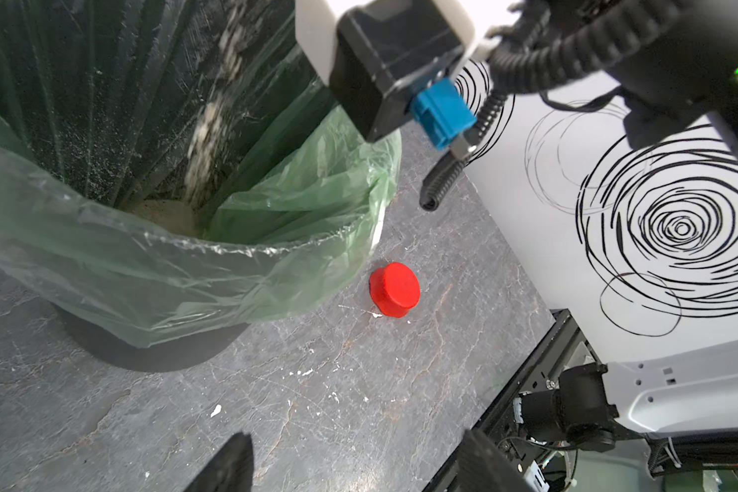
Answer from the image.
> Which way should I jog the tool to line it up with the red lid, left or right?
Right.
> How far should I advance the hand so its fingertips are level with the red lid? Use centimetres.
Around 32.7 cm.
